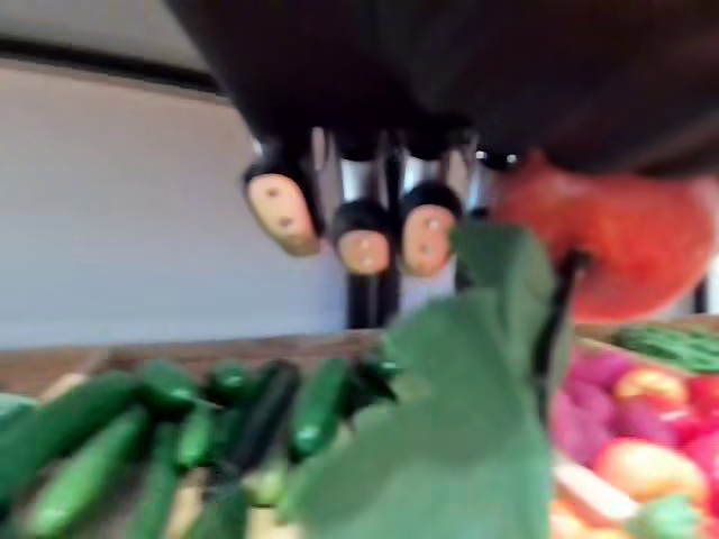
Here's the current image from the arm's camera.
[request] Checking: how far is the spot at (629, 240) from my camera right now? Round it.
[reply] 9 centimetres from the camera.
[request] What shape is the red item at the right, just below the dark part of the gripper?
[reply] It is rounded, roughly like a ball.
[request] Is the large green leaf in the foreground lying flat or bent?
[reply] The leaf is bent and folded over near its top.
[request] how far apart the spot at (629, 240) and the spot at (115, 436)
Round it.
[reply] Just about 14 centimetres.
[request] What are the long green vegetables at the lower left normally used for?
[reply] They are normally used as food, eaten raw or cooked in meals.
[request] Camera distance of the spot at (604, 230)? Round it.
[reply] Somewhere near 8 centimetres.
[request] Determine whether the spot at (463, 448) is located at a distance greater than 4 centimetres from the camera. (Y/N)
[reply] Y
